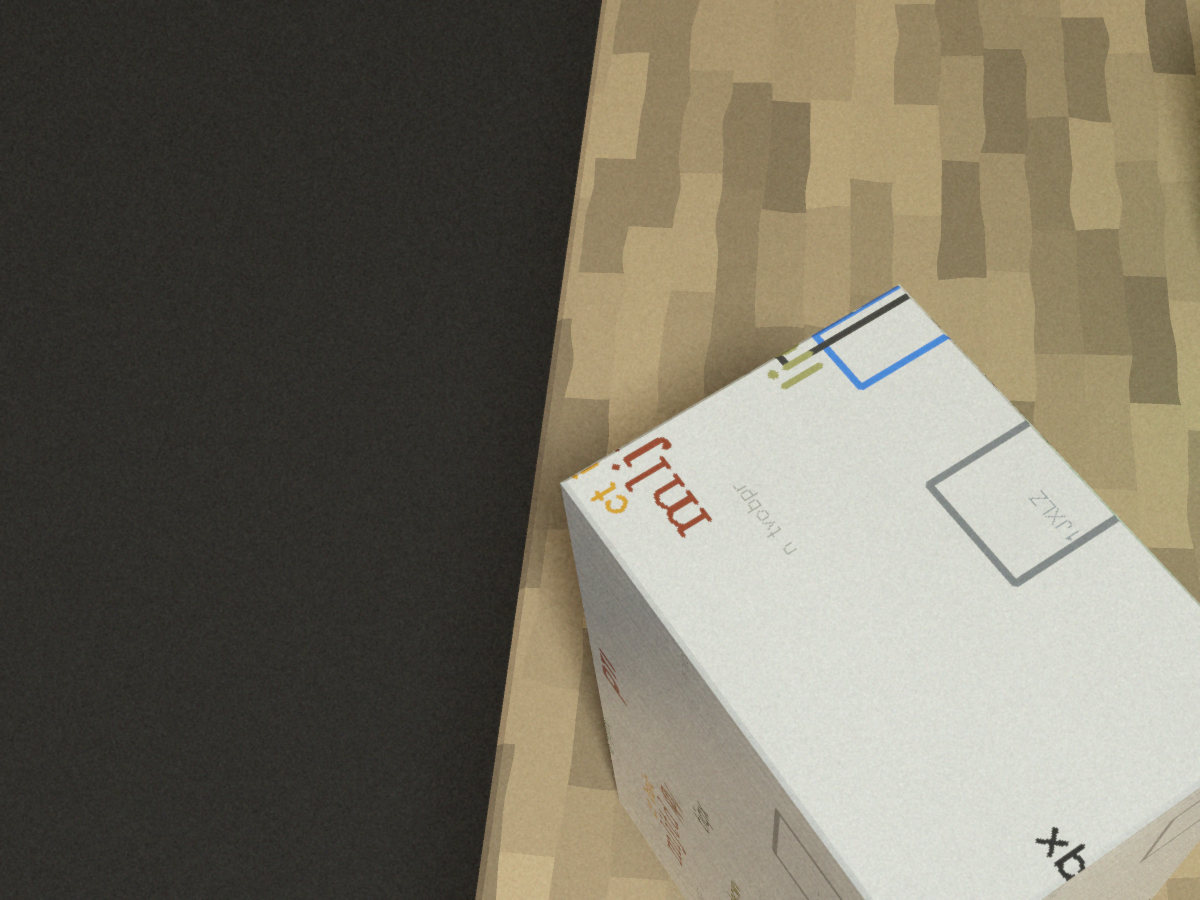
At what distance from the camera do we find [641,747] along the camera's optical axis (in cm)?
32.9

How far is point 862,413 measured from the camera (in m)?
0.27

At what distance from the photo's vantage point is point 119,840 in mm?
1113

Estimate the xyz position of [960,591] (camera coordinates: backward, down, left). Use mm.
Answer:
(-248, 22, -55)

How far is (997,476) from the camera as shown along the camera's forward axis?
0.845ft

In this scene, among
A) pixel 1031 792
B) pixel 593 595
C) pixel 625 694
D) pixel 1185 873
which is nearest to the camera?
pixel 1031 792

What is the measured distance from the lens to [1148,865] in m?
0.27

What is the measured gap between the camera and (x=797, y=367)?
0.27m

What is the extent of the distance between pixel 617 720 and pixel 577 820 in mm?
71

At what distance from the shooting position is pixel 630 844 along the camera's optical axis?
0.40 meters

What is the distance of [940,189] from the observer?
19.34 inches

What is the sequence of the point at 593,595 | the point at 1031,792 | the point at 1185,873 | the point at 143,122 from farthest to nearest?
the point at 143,122 > the point at 1185,873 > the point at 593,595 > the point at 1031,792

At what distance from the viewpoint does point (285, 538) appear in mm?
1224

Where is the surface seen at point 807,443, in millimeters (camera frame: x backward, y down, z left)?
(-263, -1, -34)

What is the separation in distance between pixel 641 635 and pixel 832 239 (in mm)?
243

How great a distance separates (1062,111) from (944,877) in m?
0.34

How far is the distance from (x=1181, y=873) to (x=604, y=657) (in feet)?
0.54

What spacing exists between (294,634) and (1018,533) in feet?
3.22

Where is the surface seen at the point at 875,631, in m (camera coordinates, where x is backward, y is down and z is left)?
(-0.245, 0.027, -0.042)

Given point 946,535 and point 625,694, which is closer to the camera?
point 946,535

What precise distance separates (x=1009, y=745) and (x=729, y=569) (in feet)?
0.16

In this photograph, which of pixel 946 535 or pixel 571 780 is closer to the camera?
pixel 946 535
